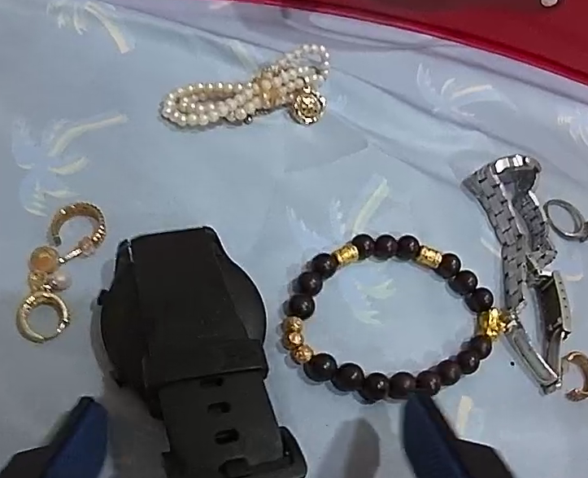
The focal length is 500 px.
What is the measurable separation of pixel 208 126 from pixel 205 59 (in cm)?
4.0

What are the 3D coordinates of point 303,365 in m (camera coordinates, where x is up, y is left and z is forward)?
(-0.035, -0.003, 0.137)

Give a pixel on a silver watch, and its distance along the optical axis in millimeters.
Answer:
(529, 258), 169 millimeters

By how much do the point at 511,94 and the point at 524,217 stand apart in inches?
3.32

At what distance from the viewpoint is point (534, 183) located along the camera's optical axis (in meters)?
0.186

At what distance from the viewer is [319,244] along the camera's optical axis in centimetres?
16.0

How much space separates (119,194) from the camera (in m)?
0.156

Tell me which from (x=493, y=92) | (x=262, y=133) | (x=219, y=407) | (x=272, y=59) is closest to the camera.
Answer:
(x=219, y=407)

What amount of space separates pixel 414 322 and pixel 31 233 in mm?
124

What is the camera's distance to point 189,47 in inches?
7.94

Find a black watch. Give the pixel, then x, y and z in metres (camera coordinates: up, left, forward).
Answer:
(202, 373), at (-0.028, 0.019, 0.099)

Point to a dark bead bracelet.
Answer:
(394,315)

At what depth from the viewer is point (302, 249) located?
0.518ft

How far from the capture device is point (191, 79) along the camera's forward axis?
19.3cm

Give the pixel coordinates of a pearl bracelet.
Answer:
[242,90]

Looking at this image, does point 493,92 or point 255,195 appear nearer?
point 255,195

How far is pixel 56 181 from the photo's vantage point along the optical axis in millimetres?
154

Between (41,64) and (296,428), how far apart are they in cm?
17.5

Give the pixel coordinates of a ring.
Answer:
(570, 218)

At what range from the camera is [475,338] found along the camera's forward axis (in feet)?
0.489

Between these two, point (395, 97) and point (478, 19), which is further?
point (478, 19)

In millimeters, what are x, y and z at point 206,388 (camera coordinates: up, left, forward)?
(-30, 18, 98)
